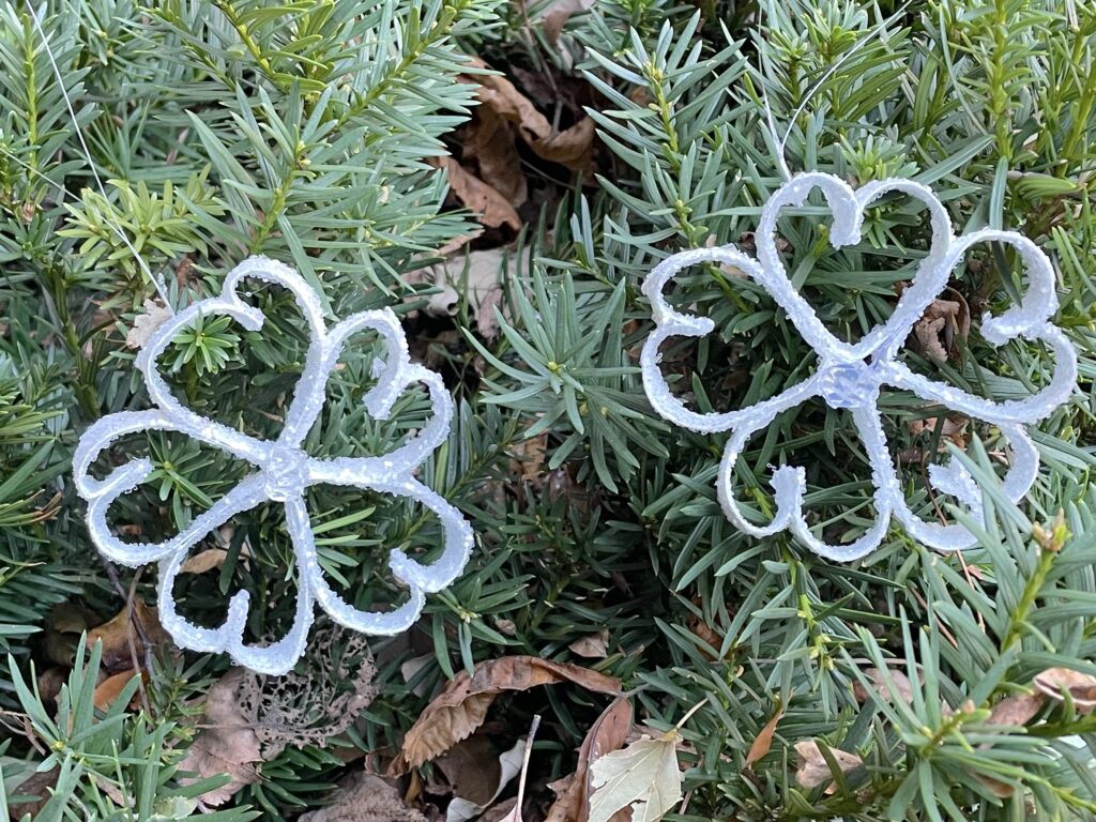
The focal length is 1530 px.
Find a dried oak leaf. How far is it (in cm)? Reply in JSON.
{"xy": [482, 696], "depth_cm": 40.0}
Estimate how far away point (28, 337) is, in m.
0.40
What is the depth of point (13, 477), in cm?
37.1
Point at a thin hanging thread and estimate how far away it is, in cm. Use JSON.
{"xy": [94, 171], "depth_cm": 36.8}
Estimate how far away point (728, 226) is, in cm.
38.0
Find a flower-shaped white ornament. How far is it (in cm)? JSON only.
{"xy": [868, 366], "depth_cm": 36.5}
